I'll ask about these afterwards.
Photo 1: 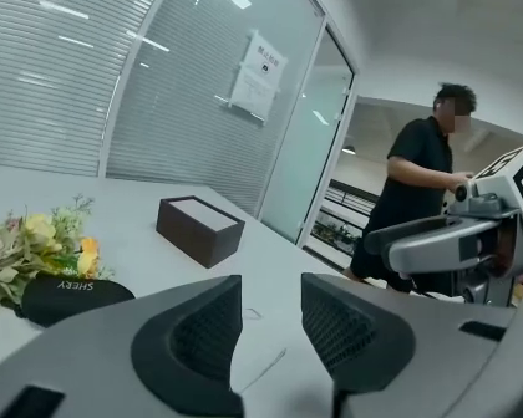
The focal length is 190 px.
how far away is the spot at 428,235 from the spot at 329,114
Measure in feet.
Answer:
About 7.0 feet.
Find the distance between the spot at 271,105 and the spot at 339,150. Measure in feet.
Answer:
About 4.2 feet.
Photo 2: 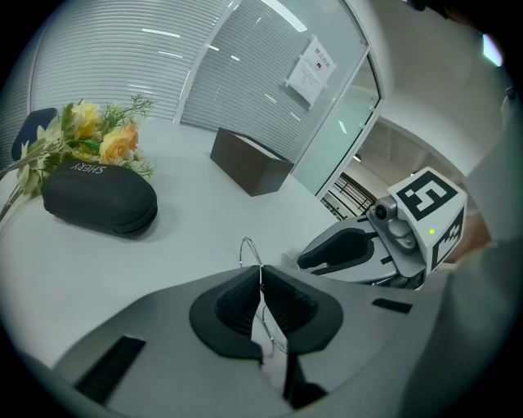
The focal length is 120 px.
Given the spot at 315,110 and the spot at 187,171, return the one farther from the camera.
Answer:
The spot at 315,110.
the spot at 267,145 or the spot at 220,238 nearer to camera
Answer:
The spot at 220,238.
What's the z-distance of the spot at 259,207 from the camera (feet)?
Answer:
About 0.9 feet.
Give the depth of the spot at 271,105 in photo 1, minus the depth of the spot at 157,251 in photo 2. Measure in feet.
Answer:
3.5 feet.
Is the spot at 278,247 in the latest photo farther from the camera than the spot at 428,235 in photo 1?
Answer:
Yes.
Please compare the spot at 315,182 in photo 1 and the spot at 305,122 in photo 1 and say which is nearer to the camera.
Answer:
The spot at 305,122 in photo 1.
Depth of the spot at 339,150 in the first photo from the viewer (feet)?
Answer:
About 6.9 feet.
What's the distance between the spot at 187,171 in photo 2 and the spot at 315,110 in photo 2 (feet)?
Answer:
About 3.9 feet.
